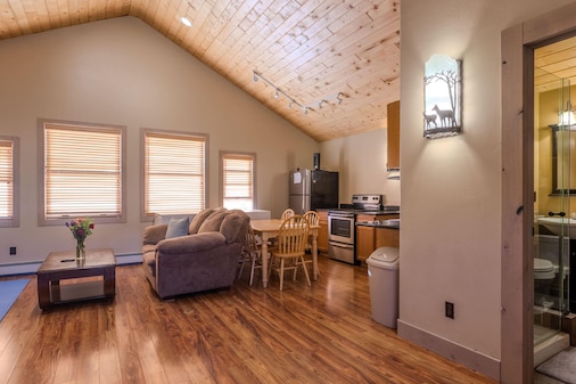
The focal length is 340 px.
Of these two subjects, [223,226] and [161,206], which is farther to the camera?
[161,206]

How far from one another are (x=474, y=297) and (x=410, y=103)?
1473mm

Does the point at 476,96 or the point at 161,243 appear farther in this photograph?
the point at 161,243

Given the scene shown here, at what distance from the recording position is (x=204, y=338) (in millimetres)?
2728

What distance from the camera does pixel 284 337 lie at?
8.88 ft

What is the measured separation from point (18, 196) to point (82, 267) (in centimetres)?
251

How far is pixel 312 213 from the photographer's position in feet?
15.7

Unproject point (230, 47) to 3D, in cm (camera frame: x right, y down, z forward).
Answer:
(-89, -227, 551)

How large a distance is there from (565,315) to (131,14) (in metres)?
6.90

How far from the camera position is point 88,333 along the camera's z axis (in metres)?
2.92

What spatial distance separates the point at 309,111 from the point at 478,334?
4994 millimetres

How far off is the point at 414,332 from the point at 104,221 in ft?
16.6

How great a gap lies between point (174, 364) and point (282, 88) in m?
4.77

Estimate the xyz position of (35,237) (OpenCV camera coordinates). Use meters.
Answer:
(-3.71, 0.68, 5.24)

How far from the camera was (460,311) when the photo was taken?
2.17 metres

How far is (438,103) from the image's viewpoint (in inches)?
89.9

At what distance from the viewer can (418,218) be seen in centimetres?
250

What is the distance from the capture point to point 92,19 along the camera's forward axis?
18.1 ft

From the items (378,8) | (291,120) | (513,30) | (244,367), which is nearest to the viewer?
(513,30)

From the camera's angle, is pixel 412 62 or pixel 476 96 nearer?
pixel 476 96

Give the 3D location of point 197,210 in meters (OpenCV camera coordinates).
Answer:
(-1.66, 0.35, 6.40)

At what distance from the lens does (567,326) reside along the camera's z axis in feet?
7.93

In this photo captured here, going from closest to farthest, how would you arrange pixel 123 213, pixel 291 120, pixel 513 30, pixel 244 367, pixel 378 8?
pixel 513 30, pixel 244 367, pixel 378 8, pixel 123 213, pixel 291 120
